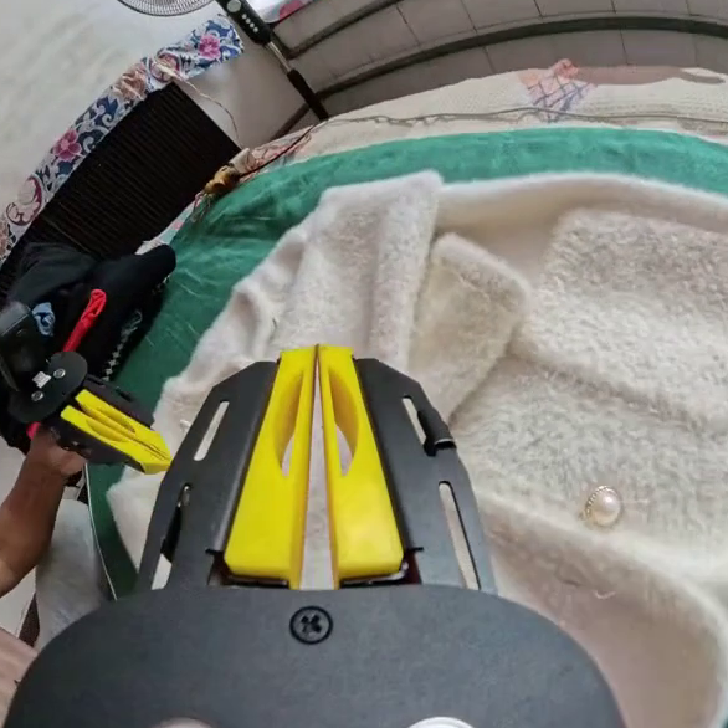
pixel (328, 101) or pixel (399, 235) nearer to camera Pixel (399, 235).
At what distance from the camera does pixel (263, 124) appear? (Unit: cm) 120.8 cm.
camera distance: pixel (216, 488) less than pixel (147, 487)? Yes.
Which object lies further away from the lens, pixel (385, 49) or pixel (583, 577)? Pixel (385, 49).
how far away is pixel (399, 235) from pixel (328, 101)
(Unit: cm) 146.1 cm.
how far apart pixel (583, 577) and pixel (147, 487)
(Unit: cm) 40.3 cm.
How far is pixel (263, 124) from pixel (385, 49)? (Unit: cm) 58.3 cm.
